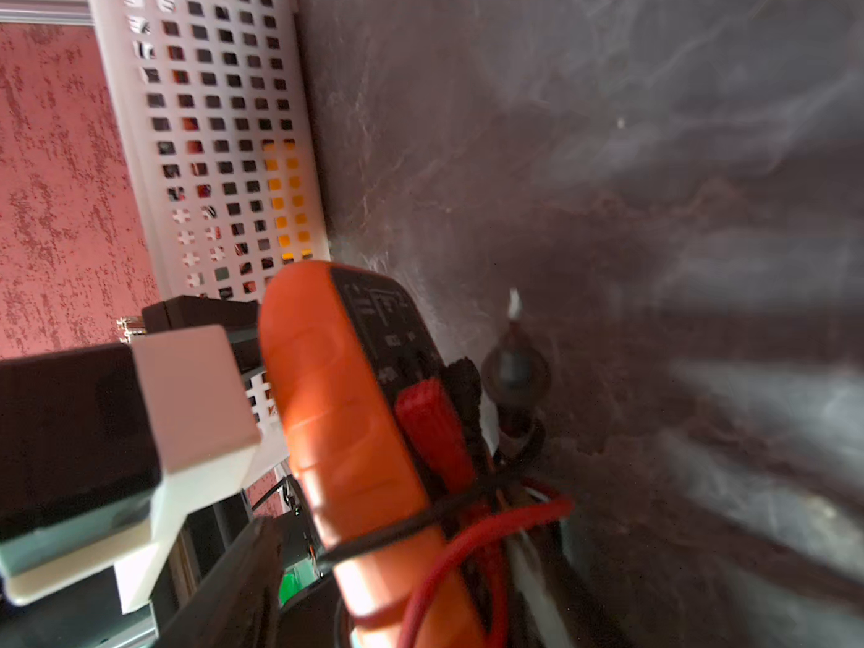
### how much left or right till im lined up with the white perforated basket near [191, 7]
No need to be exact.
left 10 cm

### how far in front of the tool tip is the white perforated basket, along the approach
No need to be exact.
18 cm

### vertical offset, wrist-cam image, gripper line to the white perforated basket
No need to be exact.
up 12 cm

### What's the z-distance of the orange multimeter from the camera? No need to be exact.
8 cm

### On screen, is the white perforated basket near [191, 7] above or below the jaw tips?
above

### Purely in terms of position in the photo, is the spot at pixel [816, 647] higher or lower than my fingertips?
lower

